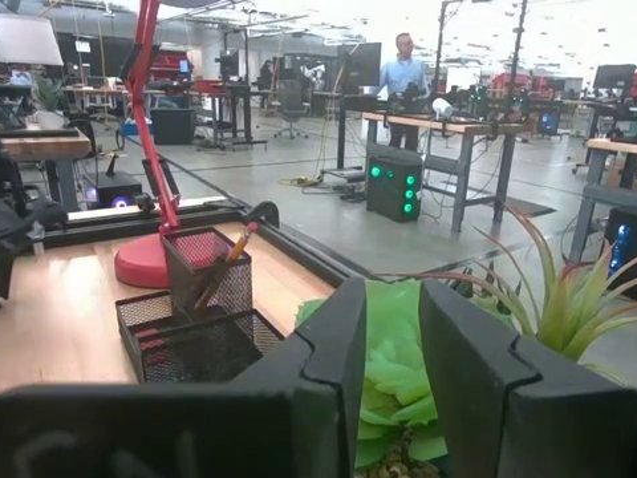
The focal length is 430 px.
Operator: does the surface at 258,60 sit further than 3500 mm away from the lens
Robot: yes
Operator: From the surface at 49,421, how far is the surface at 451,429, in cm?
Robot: 7.1 cm
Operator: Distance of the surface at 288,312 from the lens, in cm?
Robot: 51.4 cm
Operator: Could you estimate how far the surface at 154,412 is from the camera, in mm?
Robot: 35 mm
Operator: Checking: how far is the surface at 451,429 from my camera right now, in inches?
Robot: 3.3 in
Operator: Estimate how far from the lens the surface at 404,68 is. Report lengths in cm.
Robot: 353.3 cm
